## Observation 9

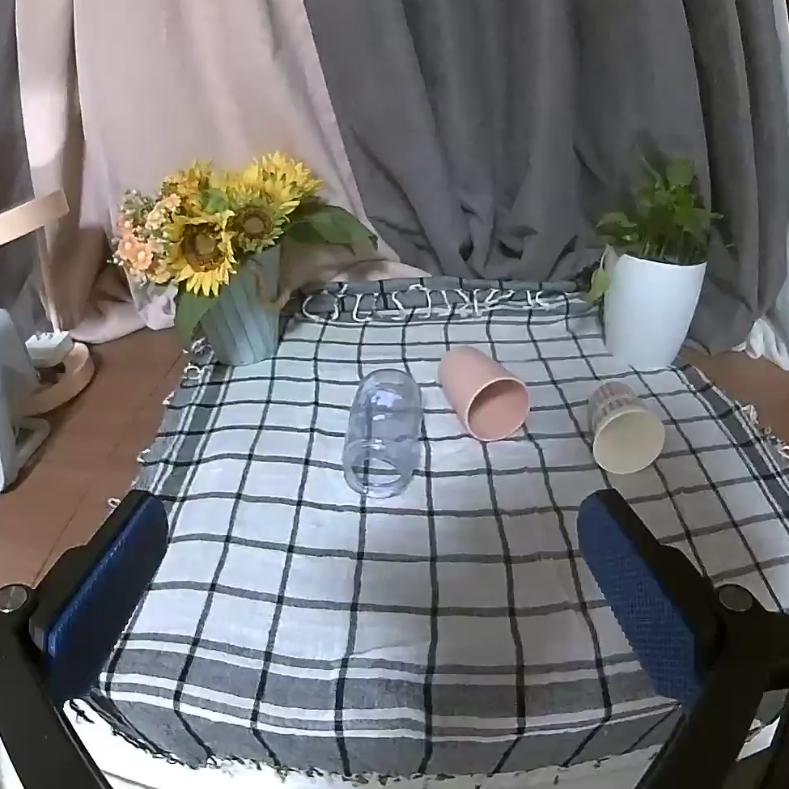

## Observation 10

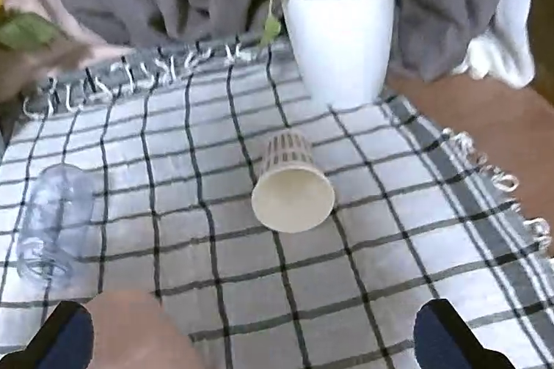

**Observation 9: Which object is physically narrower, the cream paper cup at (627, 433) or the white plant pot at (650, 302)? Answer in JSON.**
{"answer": "cream paper cup"}

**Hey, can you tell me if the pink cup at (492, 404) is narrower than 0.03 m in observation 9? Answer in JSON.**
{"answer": false}

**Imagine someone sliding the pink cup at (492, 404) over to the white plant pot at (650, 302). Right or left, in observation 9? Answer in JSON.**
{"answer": "right"}

